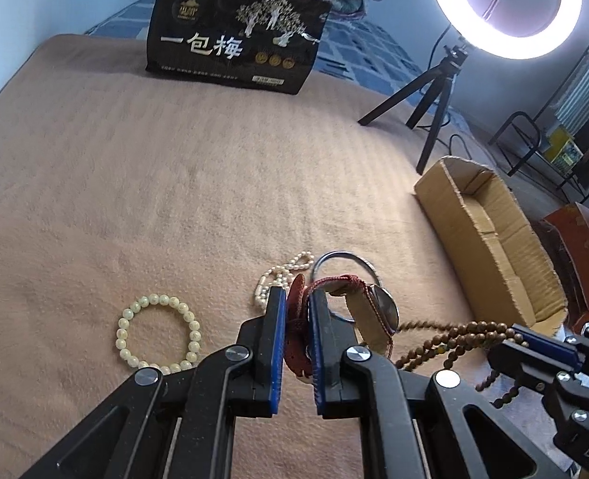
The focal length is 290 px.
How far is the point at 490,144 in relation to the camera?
64.59 inches

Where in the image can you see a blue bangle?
[344,265]

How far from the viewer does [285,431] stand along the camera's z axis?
17.2cm

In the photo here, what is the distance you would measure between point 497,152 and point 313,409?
2151 mm

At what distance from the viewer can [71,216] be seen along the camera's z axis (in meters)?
0.19

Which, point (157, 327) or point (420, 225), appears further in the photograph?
point (420, 225)

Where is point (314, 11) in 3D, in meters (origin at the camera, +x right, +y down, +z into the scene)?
(0.027, -0.307, 0.306)

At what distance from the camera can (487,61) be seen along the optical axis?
4.412ft

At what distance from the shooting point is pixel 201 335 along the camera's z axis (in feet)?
0.62

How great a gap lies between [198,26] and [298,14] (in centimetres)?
13.4

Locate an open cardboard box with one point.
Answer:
(493, 246)

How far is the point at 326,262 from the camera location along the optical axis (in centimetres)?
26.0

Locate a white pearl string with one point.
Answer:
(285,270)

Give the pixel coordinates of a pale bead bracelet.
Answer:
(159, 334)

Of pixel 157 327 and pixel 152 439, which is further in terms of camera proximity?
pixel 157 327

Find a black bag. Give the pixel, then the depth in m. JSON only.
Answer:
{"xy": [237, 49], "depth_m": 0.322}

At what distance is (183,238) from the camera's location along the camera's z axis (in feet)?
0.73

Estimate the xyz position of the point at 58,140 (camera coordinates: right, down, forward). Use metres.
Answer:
(-0.248, -0.099, 0.218)

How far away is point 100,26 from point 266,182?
23.09 inches

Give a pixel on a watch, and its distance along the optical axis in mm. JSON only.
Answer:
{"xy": [370, 308], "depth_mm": 139}

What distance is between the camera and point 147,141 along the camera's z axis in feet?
0.85

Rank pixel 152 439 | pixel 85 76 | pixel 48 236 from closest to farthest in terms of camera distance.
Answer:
pixel 152 439 < pixel 48 236 < pixel 85 76

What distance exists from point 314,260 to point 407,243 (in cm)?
12.1
